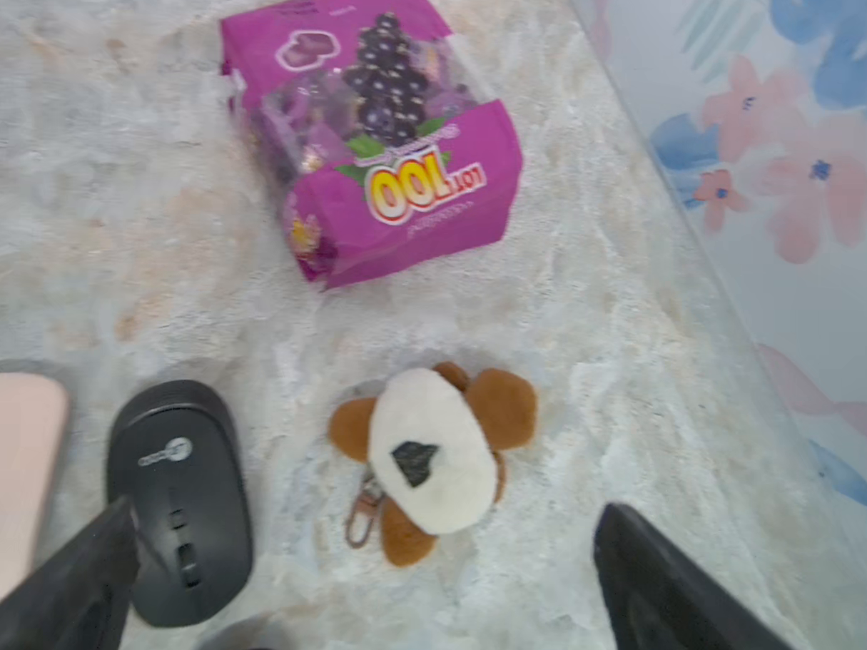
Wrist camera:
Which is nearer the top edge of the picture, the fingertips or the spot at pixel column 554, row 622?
the fingertips
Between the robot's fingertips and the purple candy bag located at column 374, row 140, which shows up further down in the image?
the robot's fingertips
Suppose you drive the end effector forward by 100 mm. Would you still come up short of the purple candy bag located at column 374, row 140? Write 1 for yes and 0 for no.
1
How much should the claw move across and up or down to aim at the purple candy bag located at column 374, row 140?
4 mm left, then 24 mm up
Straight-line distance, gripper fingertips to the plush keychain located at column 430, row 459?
148 mm
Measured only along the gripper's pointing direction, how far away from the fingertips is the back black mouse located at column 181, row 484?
88 mm
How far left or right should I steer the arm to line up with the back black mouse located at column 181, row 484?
89 mm left
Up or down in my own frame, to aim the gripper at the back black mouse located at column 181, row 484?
down
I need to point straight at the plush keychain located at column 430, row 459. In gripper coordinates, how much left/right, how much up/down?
24 mm right, then 99 mm down
